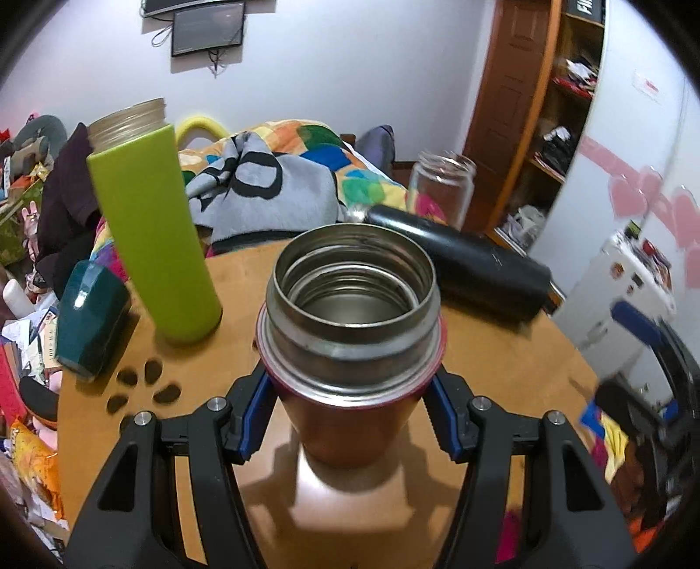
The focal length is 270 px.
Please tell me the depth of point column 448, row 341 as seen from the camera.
218 mm
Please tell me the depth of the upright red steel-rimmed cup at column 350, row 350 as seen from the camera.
64 mm
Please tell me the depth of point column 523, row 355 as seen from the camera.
210 mm
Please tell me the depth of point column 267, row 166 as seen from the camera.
487 mm
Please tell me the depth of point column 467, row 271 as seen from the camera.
222 mm
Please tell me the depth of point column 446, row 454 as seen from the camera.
144 mm
